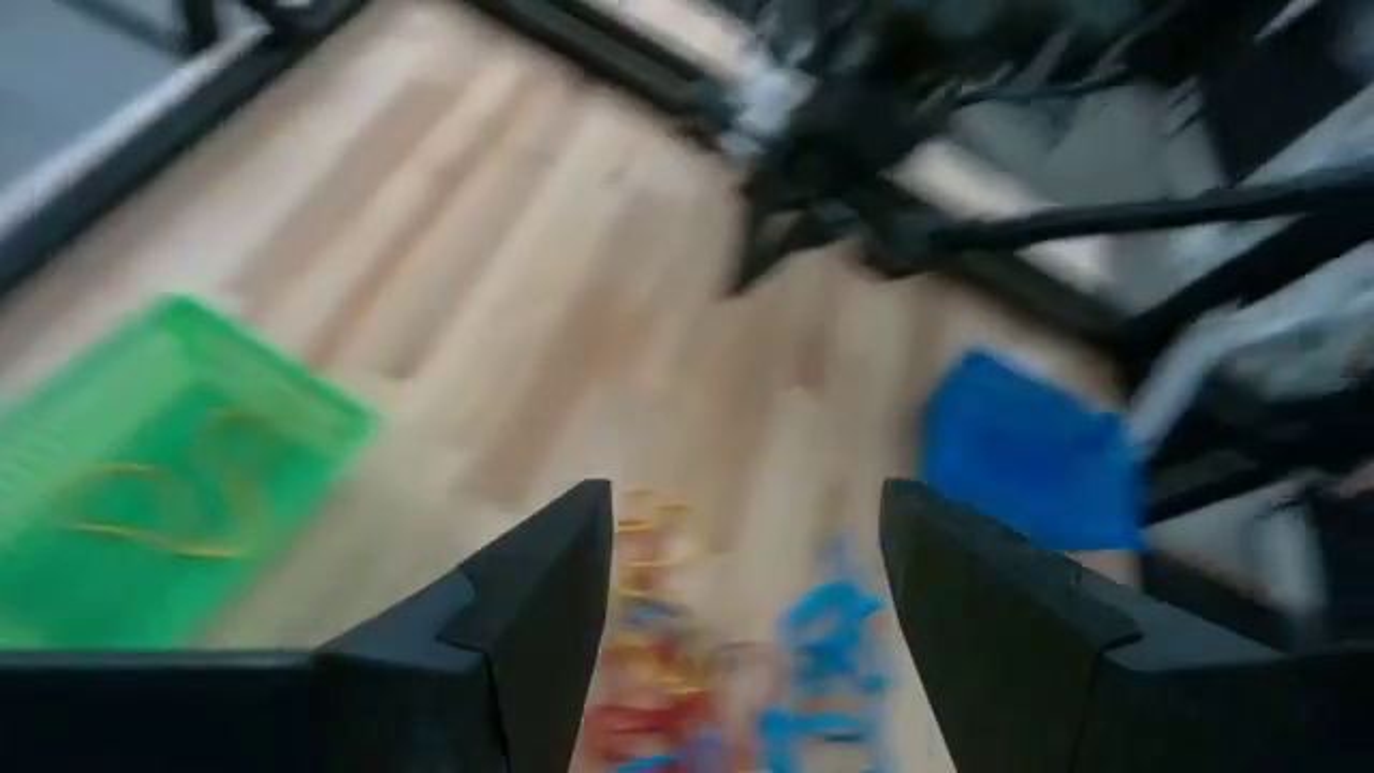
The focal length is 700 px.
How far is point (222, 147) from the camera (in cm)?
42.8
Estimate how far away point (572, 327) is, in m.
0.465
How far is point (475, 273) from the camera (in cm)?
45.6
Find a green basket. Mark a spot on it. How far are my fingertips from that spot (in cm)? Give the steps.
Where the fingertips would meet: at (755, 513), depth ≈ 11.0 cm
Green basket: at (179, 447), depth ≈ 33.8 cm
Ahead = object depth - fingertip depth = 33.8 - 11.0 = 22.8 cm
Right of the fingertips ≈ -26.2 cm
Down from the fingertips ≈ 0.8 cm
Straight-line distance = √(ahead² + right² + down²) = √(22.8² + (-26.2)² + 0.8²) = 34.7 cm
